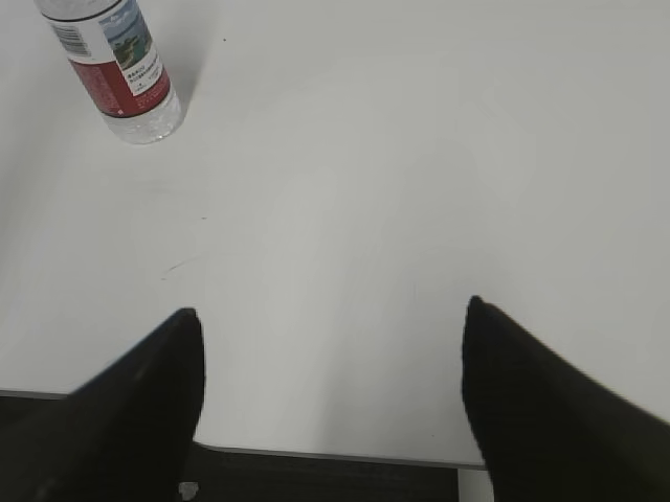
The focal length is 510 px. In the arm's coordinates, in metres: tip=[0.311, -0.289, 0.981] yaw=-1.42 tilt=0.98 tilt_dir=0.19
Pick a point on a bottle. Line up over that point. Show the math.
Bottle: pixel (103, 36)
Going straight down, the gripper lands at: (347, 469)
Offset right in the picture ≈ -0.161 m
Offset up in the picture ≈ 0.265 m
Picture right, in the arm's axes = (cos(yaw), sin(yaw)) = (cos(-1.42), sin(-1.42)) = (0.150, -0.989)
Picture up, in the arm's axes = (-sin(yaw), cos(yaw)) = (0.989, 0.150)
Move = offset right × picture right + offset up × picture up = -0.161 × (0.150, -0.989) + 0.265 × (0.989, 0.150) = (0.238, 0.199) m
Target = tip + move = (0.311, -0.289) + (0.238, 0.199) = (0.549, -0.090) m
Distance to move = √(0.238² + 0.199²) = 0.310 m
Lined up to begin with (within 0.02 m)? 0.310 ≥ 0.02, so no
